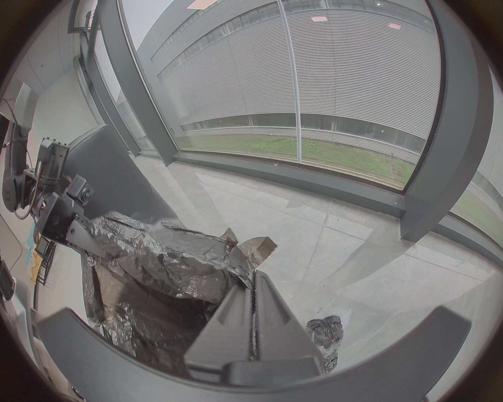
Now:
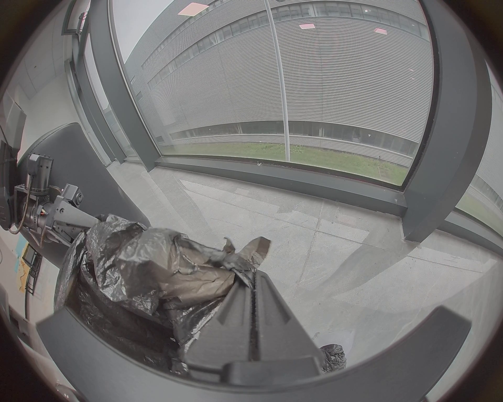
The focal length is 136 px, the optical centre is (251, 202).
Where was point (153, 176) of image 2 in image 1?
[171, 171]
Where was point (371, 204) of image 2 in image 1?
[373, 205]
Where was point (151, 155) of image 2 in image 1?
[169, 149]
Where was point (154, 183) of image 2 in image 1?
[173, 178]
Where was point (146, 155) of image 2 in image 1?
[163, 150]
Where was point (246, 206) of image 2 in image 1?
[263, 202]
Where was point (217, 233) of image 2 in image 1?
[233, 227]
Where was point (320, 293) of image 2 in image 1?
[324, 279]
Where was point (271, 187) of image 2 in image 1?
[285, 185]
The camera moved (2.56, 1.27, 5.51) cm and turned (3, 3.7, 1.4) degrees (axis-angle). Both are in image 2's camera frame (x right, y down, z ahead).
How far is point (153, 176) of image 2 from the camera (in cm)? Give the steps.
Match in image 1: (171, 171)
Lens distortion: too large to triangulate
Estimated depth ≈ 80.1 cm
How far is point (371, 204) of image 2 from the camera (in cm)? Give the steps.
Match in image 1: (373, 205)
Lens distortion: too large to triangulate
Estimated depth ≈ 31.0 cm
